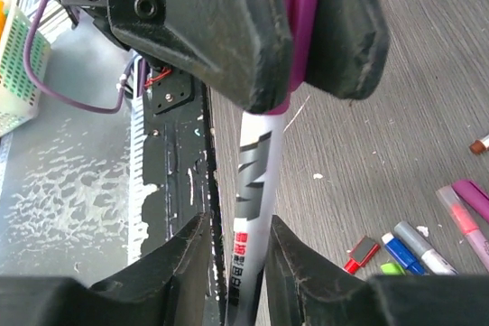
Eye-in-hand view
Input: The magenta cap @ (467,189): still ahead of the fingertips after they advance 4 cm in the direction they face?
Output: Yep
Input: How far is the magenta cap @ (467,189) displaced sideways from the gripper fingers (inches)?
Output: 7.0 in to the right
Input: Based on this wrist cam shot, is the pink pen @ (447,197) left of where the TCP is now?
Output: Nope
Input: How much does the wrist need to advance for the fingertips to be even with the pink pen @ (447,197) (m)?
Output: 0.084 m
